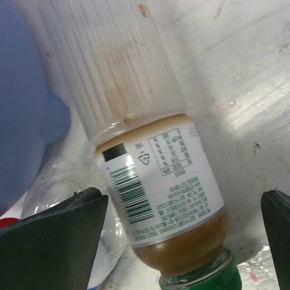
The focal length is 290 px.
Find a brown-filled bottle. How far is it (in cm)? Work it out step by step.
Pixel: (165, 193)
Edge pixels: (99, 170), (197, 131)
Span in pixels = √((197 - 99)² + (170 - 131)²) = 105 px
Physical span ≈ 4.8 cm
Distance = focal length · physical span / span in pixels = 290 · 4.8 / 105 = 13.3 cm
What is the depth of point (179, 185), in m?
0.124
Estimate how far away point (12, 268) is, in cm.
7.1
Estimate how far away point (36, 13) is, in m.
0.203
